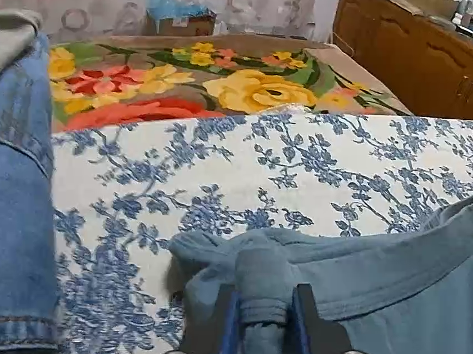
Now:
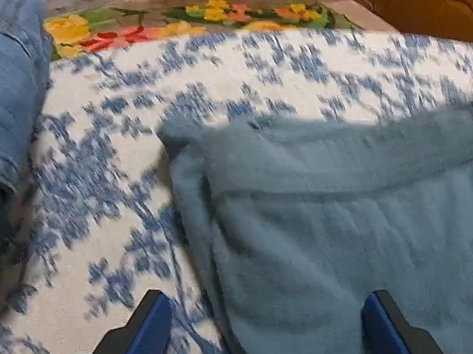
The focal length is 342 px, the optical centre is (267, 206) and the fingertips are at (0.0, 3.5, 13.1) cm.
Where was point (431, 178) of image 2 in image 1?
[431, 288]
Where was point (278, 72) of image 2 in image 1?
[291, 173]
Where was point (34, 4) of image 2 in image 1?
[41, 94]
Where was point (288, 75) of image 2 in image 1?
[301, 177]
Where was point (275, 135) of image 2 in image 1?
[295, 257]
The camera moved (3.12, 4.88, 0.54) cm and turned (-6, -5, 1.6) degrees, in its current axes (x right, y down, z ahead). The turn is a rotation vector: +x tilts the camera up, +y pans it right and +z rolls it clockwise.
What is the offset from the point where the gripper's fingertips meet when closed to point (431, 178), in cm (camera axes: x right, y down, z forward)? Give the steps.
Match in image 1: (431, 288)
Lens distortion: too large to triangulate
Depth ≈ 15.4 cm
Right of the camera ≈ 8.0 cm
Down from the camera ≈ -1.4 cm
From the fingertips = (right, down, depth) - fingertips = (8.0, -1.4, 15.4) - (0.0, 3.5, 13.1) = (8.0, -4.9, 2.3) cm
Between the fingers? no
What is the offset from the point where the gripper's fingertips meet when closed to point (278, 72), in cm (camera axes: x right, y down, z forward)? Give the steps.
Match in image 1: (291, 173)
Lens distortion: too large to triangulate
Depth ≈ 24.5 cm
Right of the camera ≈ 0.8 cm
Down from the camera ≈ -10.2 cm
From the fingertips = (right, down, depth) - fingertips = (0.8, -10.2, 24.5) - (0.0, 3.5, 13.1) = (0.8, -13.7, 11.4) cm
Between the fingers? no
